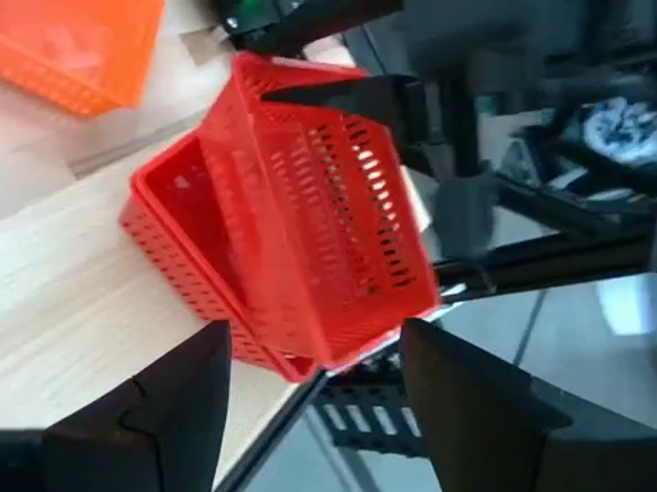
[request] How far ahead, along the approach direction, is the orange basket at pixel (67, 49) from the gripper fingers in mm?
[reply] 267 millimetres.
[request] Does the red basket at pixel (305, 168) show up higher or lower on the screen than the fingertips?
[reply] Higher.
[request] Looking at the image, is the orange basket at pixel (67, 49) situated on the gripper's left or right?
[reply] Left.
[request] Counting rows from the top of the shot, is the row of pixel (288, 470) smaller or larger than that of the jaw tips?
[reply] Larger.
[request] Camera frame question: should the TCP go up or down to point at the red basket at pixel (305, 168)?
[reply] Up.
